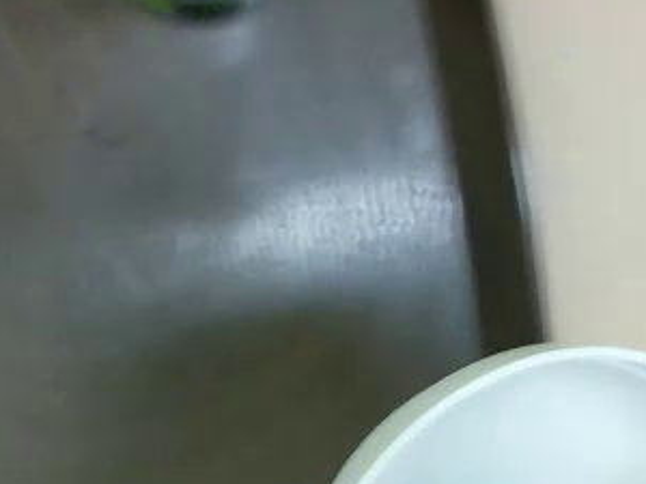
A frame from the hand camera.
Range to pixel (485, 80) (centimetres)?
28.8
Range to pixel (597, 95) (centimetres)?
30.4
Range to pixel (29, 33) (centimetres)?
24.9
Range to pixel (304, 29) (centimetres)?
27.1
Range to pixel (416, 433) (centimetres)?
13.7
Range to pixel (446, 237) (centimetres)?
28.8
